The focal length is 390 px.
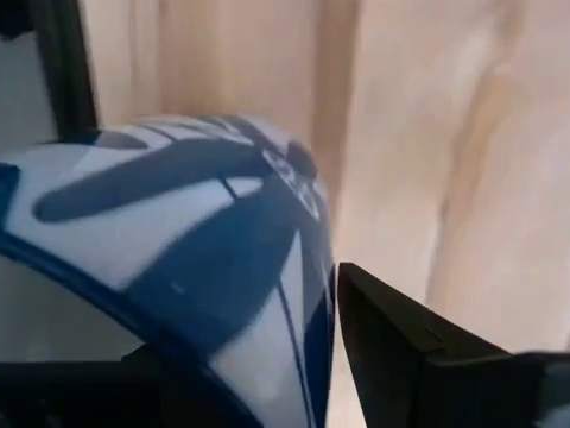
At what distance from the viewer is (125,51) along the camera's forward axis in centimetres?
13.2

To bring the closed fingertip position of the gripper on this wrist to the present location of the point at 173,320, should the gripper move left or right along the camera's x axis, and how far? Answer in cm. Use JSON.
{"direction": "left", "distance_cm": 1.9}

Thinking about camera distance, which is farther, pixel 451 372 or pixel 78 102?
pixel 78 102

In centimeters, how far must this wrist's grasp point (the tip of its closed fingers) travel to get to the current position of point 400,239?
5.0

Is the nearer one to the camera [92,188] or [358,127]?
[92,188]

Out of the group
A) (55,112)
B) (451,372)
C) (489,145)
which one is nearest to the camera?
(451,372)

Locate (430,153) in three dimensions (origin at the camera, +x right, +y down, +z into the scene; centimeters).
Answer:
(4.7, -1.9, 12.7)

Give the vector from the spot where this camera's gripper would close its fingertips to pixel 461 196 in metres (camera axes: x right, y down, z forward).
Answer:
(0.055, -0.024, 0.021)

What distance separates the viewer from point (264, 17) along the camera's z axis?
119mm

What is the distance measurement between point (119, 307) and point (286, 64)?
0.099 metres

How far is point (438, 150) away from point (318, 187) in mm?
40

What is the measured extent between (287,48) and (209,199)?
73mm

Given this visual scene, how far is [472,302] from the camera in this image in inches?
5.76

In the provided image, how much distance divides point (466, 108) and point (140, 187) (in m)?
0.100

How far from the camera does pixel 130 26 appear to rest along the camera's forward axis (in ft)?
0.421

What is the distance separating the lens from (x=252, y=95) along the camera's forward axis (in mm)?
130

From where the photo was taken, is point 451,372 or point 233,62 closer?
point 451,372

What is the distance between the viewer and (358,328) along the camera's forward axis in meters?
0.088

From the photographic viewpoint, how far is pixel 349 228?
5.64 inches

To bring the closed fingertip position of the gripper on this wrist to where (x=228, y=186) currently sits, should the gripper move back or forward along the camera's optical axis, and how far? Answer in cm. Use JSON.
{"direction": "back", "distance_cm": 3.3}

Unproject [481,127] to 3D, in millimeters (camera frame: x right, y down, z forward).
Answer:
(60, -26, 121)

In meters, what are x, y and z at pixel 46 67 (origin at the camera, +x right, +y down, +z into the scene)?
(-0.090, -0.056, 0.139)

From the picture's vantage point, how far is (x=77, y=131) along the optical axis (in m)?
0.147

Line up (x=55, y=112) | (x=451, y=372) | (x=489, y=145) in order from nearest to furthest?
(x=451, y=372) → (x=489, y=145) → (x=55, y=112)

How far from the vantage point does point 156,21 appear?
12.6cm

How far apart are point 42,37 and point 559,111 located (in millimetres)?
174

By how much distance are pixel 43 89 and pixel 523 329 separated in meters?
0.204
